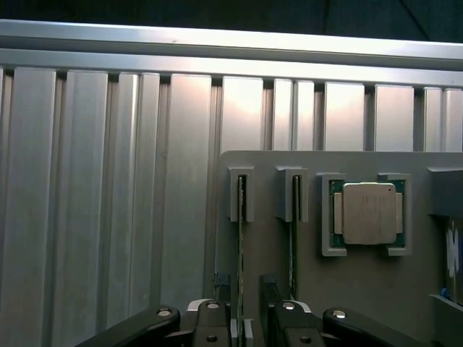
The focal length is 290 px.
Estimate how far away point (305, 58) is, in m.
0.22
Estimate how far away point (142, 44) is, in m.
0.22
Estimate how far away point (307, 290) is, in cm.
20.7
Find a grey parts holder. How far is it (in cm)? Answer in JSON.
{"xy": [388, 287], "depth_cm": 21.0}
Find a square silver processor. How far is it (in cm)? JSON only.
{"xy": [369, 202], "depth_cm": 19.7}
